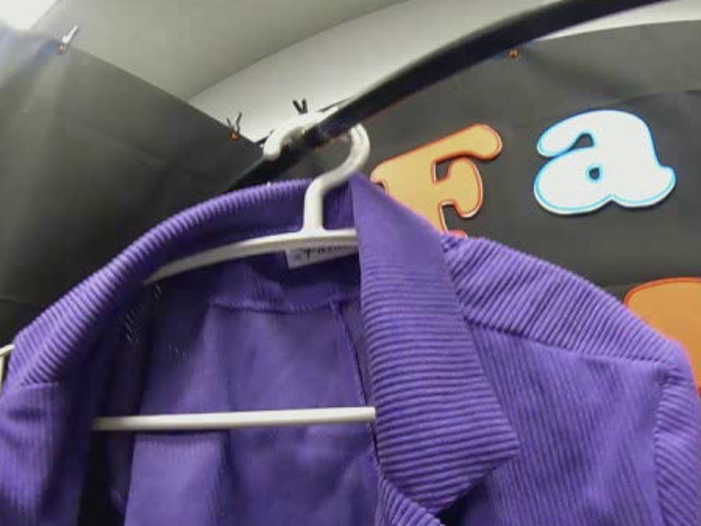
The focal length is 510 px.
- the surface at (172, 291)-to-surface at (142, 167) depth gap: 0.597m
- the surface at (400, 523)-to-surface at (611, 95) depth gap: 0.681m
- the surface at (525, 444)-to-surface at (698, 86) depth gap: 0.567m
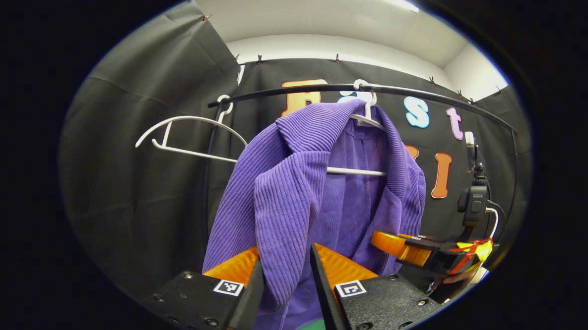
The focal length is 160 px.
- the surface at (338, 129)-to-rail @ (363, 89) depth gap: 0.079m
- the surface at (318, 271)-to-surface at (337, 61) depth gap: 0.737m
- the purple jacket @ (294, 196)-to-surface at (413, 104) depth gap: 0.587m
